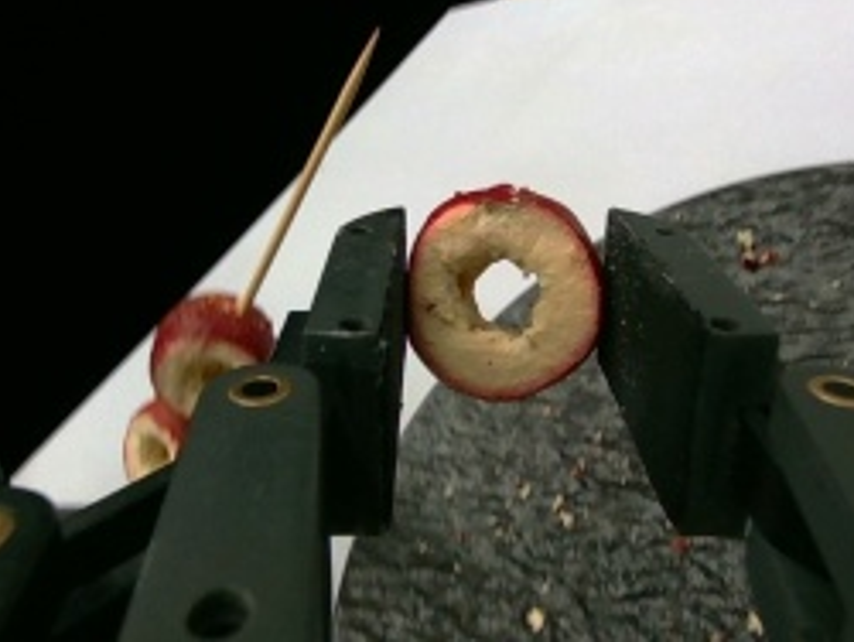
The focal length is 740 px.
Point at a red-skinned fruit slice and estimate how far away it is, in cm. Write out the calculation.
Location: (493, 223)
Opposite edges: (505, 186), (505, 397)
Size in the image = 397 − 186 = 211 px
Actual size ≈ 3.0 cm
Depth = focal length × actual size ÷ size in the image = 740 × 3.0 ÷ 211 = 10.5 cm
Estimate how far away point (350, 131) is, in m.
0.550
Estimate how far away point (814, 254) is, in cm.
19.3
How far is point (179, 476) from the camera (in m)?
0.059
